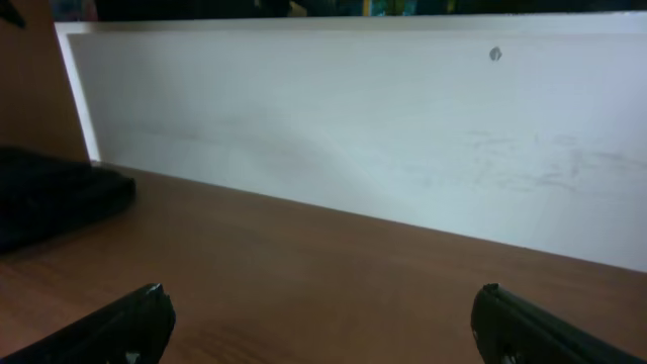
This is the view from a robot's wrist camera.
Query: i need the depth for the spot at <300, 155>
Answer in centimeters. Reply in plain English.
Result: Estimated at 72.7 centimetres.
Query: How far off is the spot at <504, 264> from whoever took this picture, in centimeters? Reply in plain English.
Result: Roughly 55.6 centimetres.
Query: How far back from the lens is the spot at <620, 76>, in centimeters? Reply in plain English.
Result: Close to 47.7 centimetres.
